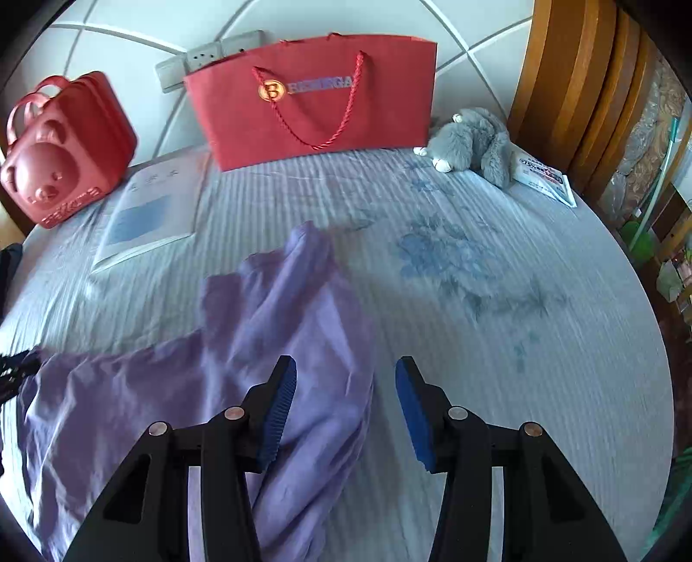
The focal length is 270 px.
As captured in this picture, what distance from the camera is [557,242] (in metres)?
0.23

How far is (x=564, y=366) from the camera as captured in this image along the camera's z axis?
16.5 centimetres

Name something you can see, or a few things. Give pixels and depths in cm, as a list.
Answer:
- purple cloth (268, 346): 17.6 cm
- red bag (316, 95): 22.5 cm
- grey soft toy (476, 143): 25.8 cm

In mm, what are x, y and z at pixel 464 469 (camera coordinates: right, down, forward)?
(31, 45, 52)

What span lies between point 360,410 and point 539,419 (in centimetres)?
14.1

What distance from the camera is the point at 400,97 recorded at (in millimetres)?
233

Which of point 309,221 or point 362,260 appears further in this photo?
point 309,221

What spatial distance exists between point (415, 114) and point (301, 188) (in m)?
0.16

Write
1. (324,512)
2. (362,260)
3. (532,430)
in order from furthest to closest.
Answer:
(362,260)
(324,512)
(532,430)

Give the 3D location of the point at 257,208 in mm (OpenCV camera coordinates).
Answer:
(-90, -89, 258)

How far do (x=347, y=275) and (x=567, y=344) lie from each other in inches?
8.35

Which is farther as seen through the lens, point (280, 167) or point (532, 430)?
point (280, 167)

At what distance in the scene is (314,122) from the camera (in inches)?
10.00

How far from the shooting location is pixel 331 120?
0.833 ft

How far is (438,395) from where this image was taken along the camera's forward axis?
85 mm

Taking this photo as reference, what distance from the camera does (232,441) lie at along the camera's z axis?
6.5 centimetres

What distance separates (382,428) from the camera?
0.509 feet

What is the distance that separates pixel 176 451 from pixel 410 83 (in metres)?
0.34
